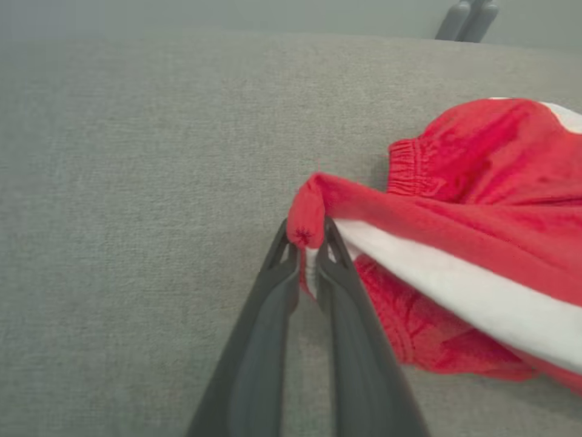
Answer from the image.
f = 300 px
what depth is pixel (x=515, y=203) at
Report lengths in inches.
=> 6.5 inches
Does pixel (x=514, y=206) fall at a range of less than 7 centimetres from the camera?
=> no
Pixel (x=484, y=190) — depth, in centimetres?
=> 17.1 centimetres
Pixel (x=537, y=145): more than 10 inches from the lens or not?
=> no
